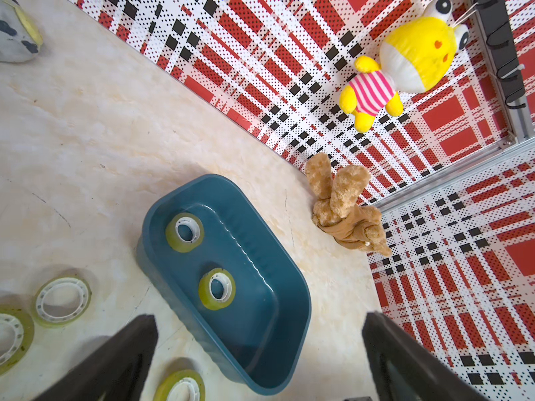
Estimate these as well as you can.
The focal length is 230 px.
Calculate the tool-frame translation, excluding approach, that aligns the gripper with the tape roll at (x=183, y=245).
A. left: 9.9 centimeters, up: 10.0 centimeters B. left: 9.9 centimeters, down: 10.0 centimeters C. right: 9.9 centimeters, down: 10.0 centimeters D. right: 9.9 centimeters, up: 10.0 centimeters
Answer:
B
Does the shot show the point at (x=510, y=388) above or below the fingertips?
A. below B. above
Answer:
A
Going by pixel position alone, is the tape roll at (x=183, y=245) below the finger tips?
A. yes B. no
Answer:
B
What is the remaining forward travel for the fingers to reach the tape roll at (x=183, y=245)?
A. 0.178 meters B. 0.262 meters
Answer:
A
